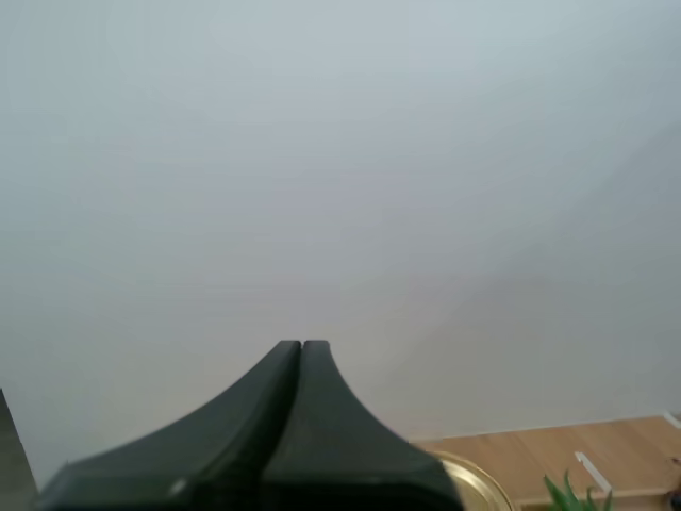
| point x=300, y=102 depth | 19.6 in. |
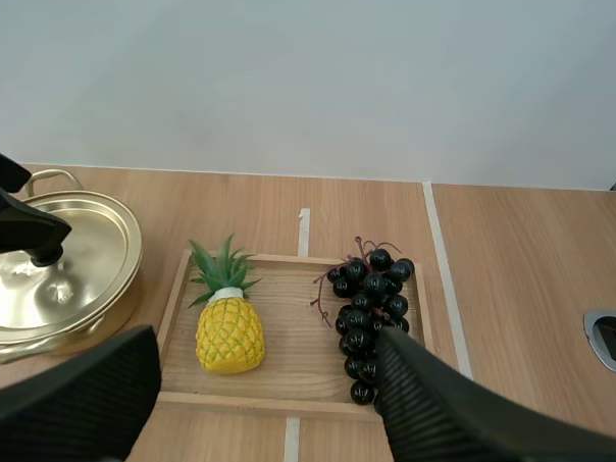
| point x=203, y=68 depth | 16.8 in. |
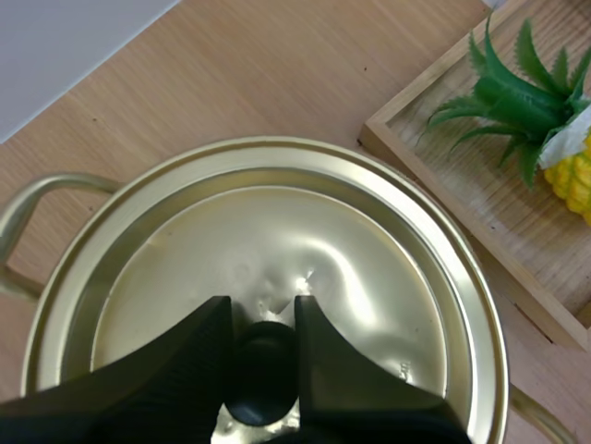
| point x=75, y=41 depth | 9.0 in. |
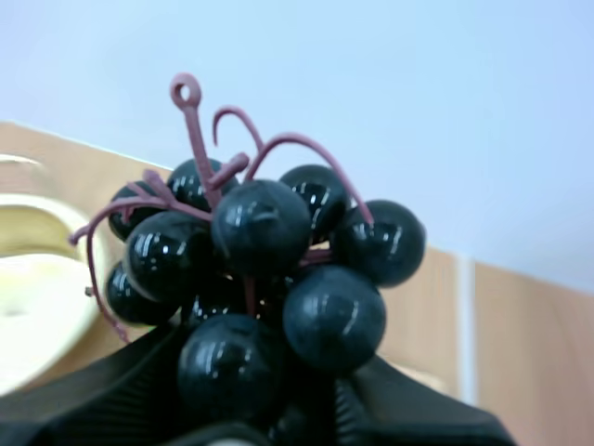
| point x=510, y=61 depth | 9.1 in. |
